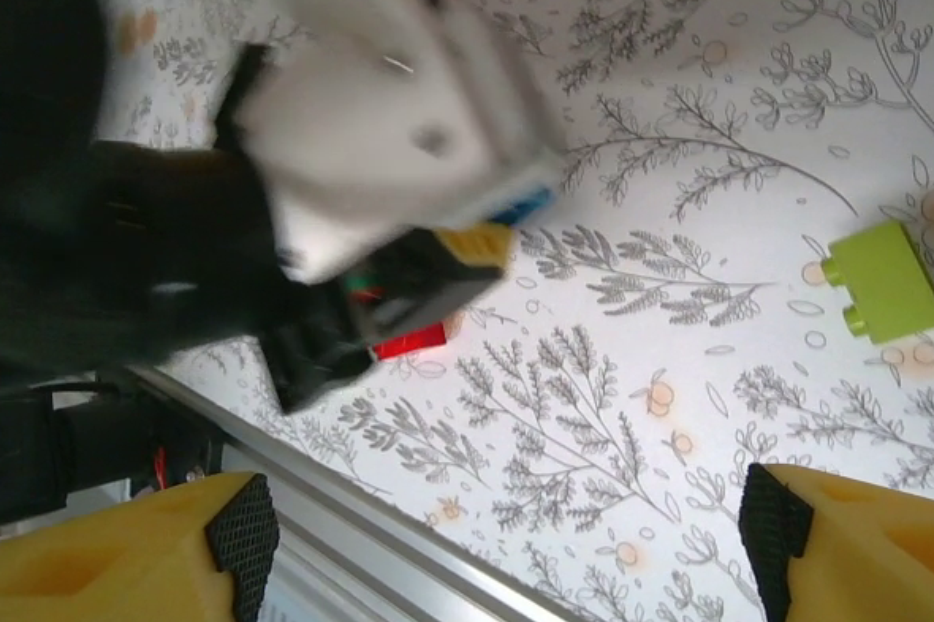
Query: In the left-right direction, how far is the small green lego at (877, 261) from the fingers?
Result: Right 10.7 centimeters
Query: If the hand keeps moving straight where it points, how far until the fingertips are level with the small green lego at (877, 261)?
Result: About 8.7 centimeters
